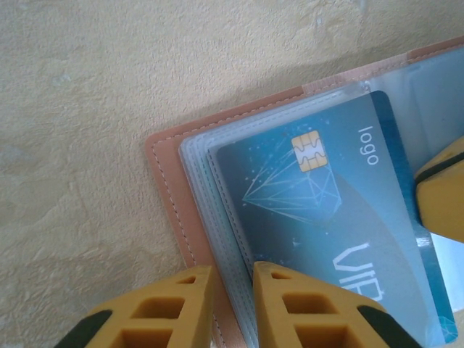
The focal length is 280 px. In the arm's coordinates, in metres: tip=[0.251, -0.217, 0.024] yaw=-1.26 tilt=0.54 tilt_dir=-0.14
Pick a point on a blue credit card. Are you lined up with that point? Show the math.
Blue credit card: at (304, 196)
Where the gripper would land: (230, 273)
Error right in the picture: about 0.023 m
Error up in the picture: about 0.025 m
Picture right, in the arm's axes = (cos(yaw), sin(yaw)) = (cos(-1.26), sin(-1.26)) = (0.306, -0.952)
Picture up, in the arm's axes = (-sin(yaw), cos(yaw)) = (0.952, 0.306)
Move = error right * picture right + error up * picture up = 0.023 * (0.306, -0.952) + 0.025 * (0.952, 0.306) = (0.031, -0.014) m
Goal = tip + move = (0.251, -0.217) + (0.031, -0.014) = (0.282, -0.231) m
Length of the move = sqrt(0.031^2 + (-0.014)^2) = 0.034 m
Lined up (within 0.02 m)? 0.034 >= 0.02, so no
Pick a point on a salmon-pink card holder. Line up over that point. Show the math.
Salmon-pink card holder: at (163, 188)
Where the gripper would land: (230, 273)
Error right in the picture: about -0.021 m
Error up in the picture: about 0.028 m
Picture right, in the arm's axes = (cos(yaw), sin(yaw)) = (cos(-1.26), sin(-1.26)) = (0.306, -0.952)
Picture up, in the arm's axes = (-sin(yaw), cos(yaw)) = (0.952, 0.306)
Move = error right * picture right + error up * picture up = -0.021 * (0.306, -0.952) + 0.028 * (0.952, 0.306) = (0.020, 0.029) m
Goal = tip + move = (0.251, -0.217) + (0.020, 0.029) = (0.271, -0.188) m
Length of the move = sqrt(0.020^2 + 0.029^2) = 0.035 m
Lined up before moving (within 0.02 m)? 0.035 >= 0.02, so no
